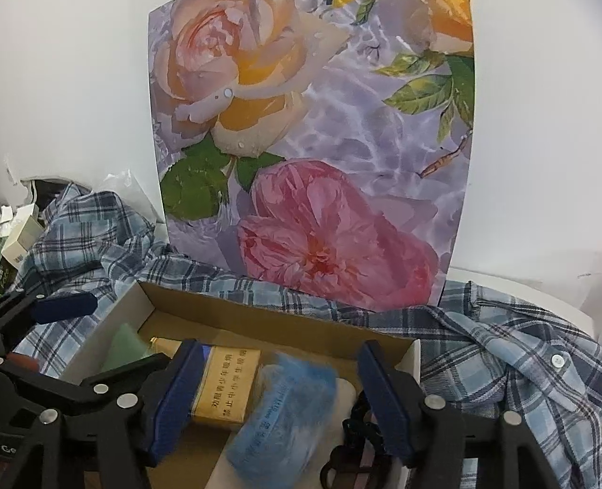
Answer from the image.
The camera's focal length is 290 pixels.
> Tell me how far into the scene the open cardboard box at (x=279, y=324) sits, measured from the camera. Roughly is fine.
20 centimetres.
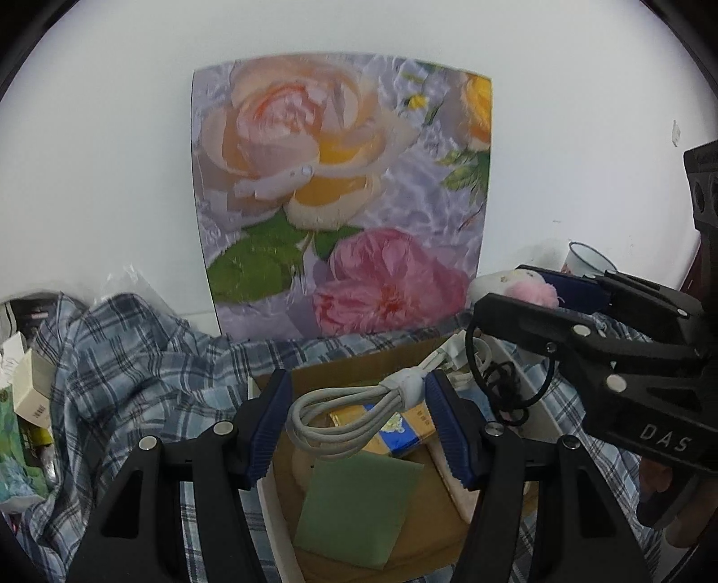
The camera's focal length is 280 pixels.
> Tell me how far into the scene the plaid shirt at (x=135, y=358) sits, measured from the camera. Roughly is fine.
21 centimetres.
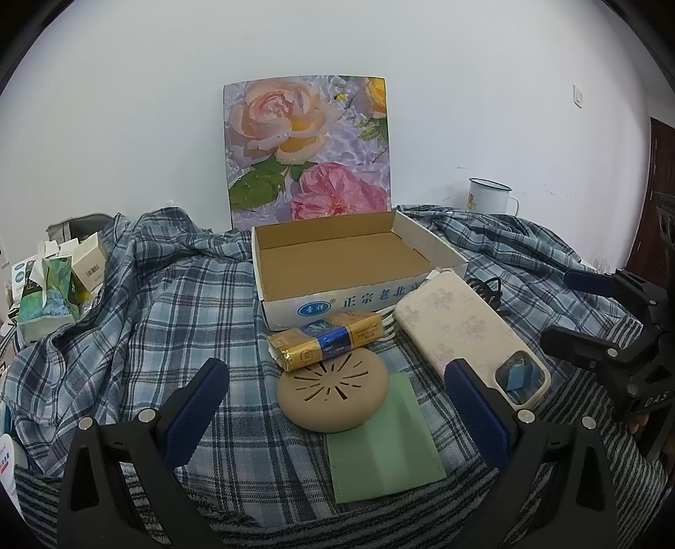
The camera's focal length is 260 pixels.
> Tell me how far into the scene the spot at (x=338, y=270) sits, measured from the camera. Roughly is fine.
33 centimetres.
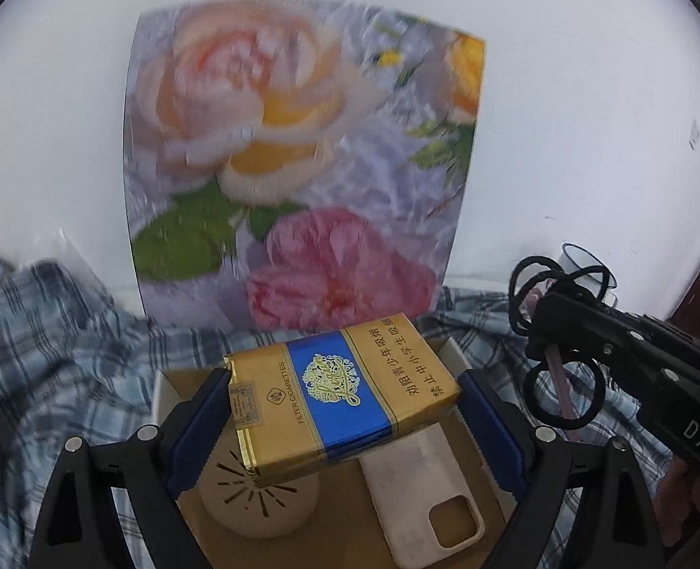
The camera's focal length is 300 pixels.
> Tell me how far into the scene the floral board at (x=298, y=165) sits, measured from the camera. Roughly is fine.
21 centimetres.
